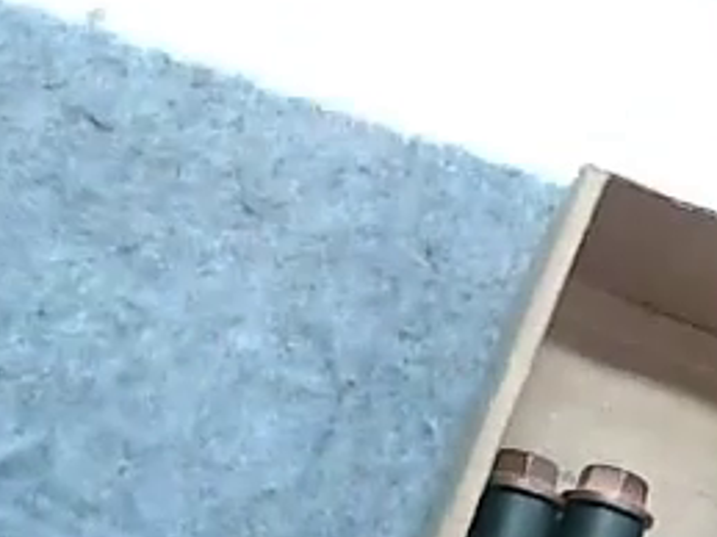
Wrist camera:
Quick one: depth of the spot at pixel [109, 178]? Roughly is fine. 31cm
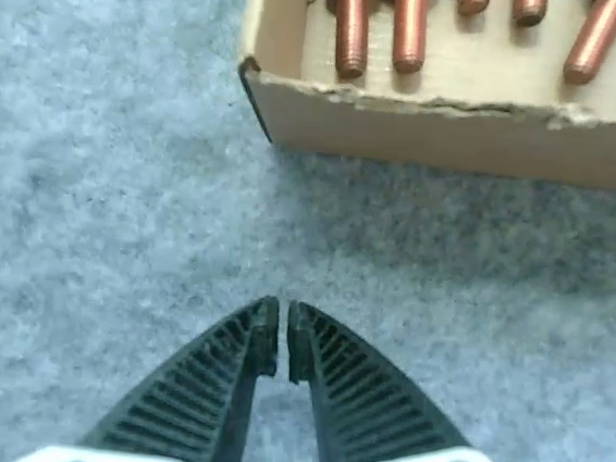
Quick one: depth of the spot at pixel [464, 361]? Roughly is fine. 14cm
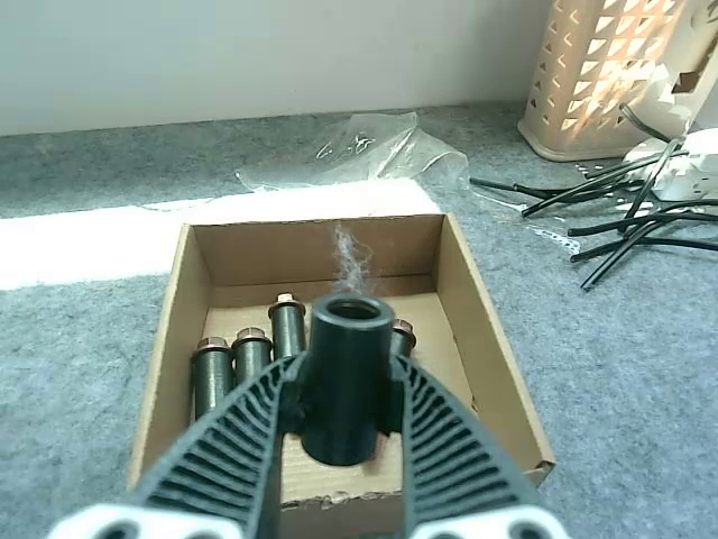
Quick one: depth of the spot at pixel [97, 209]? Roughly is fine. 36cm
